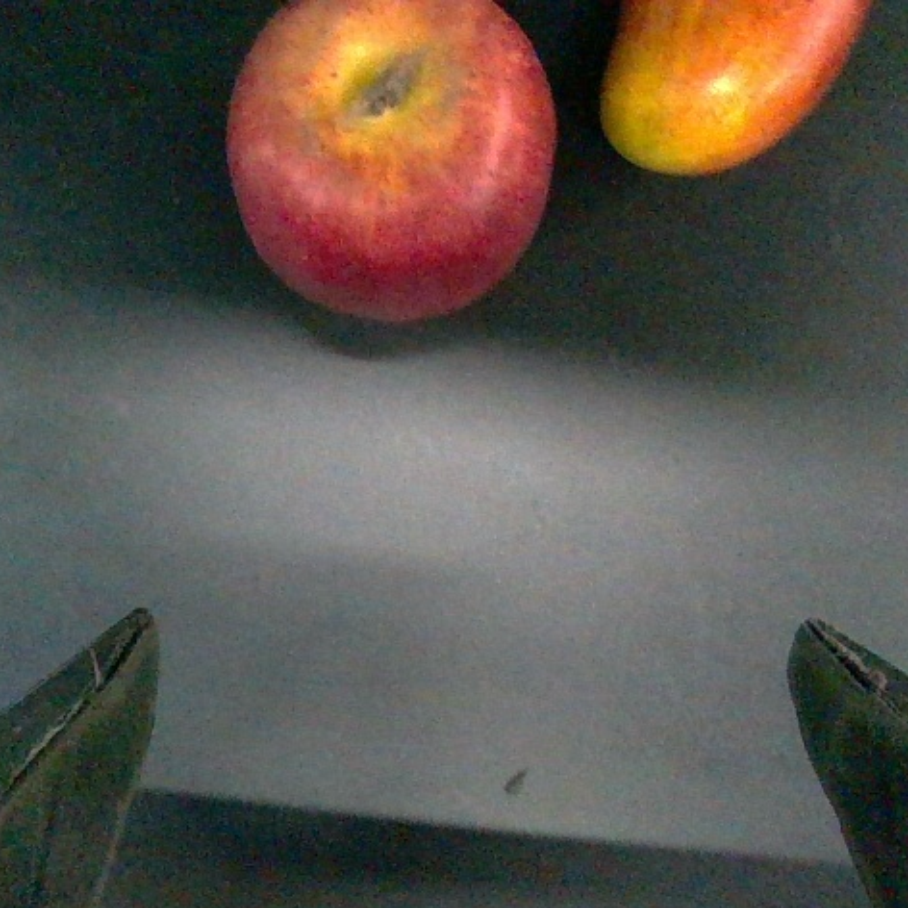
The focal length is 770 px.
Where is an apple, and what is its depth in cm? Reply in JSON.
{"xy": [389, 147], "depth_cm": 15.6}
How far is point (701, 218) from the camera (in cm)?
22.1
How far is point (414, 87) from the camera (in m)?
0.155
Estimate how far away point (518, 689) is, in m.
0.224
